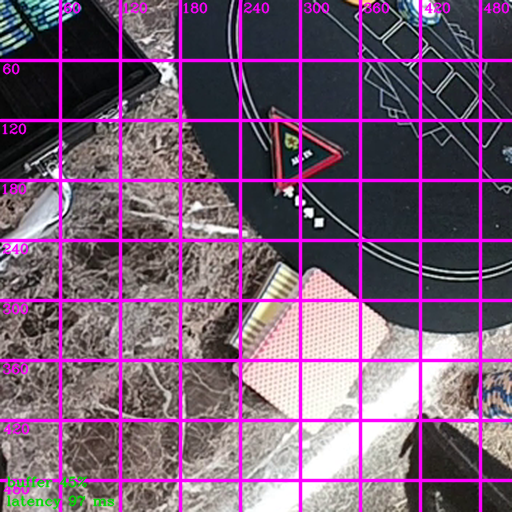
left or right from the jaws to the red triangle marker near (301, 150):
Right.
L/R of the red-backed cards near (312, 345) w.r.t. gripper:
Right.
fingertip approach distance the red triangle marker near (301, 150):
29.6 cm.
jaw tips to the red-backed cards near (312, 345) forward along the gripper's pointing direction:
17.5 cm.
